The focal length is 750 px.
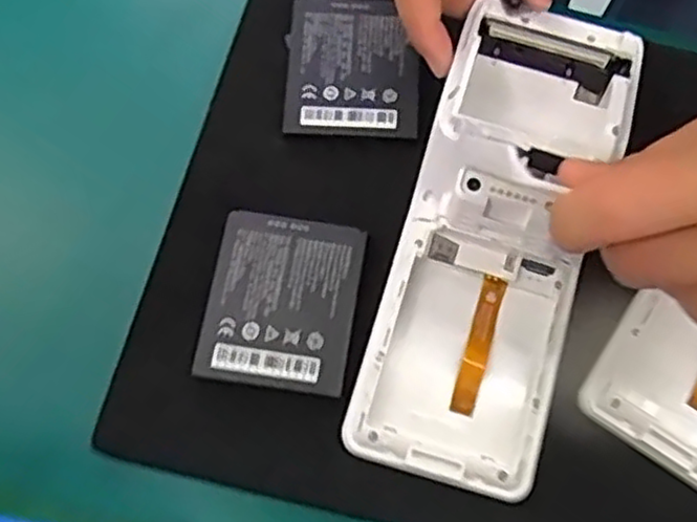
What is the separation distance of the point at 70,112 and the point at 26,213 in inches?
3.53

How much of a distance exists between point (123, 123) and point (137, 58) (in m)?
0.06

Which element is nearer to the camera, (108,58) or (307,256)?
(307,256)

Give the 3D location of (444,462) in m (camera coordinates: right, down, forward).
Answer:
(0.039, 0.080, 0.302)

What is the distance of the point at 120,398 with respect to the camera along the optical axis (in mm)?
329

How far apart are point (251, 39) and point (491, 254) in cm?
16.2

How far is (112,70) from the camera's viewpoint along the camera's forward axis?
2.088 feet

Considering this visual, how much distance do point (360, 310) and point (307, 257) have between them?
0.108 ft

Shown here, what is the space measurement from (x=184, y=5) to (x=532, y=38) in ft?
1.39

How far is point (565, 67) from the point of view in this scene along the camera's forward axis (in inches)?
12.51

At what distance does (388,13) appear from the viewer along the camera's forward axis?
0.36 m

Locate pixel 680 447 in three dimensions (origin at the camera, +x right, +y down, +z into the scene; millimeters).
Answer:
(135, 75, 298)

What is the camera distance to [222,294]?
329mm

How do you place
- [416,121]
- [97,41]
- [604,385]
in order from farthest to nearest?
[97,41] → [416,121] → [604,385]

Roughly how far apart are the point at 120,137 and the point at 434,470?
0.47 metres

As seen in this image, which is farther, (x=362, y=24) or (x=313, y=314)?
(x=362, y=24)

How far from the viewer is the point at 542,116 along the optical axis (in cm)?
33.2

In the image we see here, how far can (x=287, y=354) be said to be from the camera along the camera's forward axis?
31.9cm

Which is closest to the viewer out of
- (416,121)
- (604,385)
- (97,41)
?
(604,385)

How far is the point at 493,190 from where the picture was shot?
0.30 metres

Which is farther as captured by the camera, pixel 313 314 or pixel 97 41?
pixel 97 41

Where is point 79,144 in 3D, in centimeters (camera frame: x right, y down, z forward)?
(-22.2, -9.9, 64.0)

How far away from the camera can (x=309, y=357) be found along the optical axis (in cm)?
31.7
